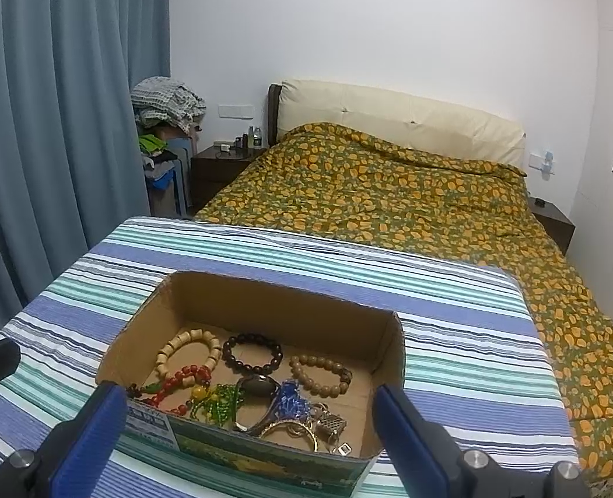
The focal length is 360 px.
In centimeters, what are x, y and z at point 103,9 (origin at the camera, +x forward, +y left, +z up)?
(134.0, 96.9, 129.7)

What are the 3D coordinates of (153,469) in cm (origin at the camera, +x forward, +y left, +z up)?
(29.2, 15.0, -22.5)

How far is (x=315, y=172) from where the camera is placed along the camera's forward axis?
6.408 feet

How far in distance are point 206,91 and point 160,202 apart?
2.987 feet

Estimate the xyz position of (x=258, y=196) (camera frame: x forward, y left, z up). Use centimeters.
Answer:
(168.9, 22.6, 25.2)

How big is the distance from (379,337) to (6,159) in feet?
4.943

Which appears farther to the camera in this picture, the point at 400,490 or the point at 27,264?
the point at 27,264

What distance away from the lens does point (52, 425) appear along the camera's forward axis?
30.3cm

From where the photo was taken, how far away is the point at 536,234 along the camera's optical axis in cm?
162.5

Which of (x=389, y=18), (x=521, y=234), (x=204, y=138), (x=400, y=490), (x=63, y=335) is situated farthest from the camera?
(x=204, y=138)

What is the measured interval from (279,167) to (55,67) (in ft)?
4.299

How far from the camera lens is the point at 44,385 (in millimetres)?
348

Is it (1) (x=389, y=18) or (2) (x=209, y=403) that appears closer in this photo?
(2) (x=209, y=403)

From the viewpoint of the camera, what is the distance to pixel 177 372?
38.0 cm

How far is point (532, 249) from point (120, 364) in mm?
1742

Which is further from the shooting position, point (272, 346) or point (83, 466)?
point (272, 346)

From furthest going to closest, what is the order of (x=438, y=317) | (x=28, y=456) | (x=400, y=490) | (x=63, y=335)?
(x=438, y=317)
(x=63, y=335)
(x=400, y=490)
(x=28, y=456)

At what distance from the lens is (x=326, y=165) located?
1985 millimetres

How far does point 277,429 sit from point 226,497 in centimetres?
9.6

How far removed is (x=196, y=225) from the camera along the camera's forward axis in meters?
0.761

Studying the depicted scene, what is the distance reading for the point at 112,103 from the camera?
5.210 feet

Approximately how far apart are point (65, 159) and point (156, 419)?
1.626 meters

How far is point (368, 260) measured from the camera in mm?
687
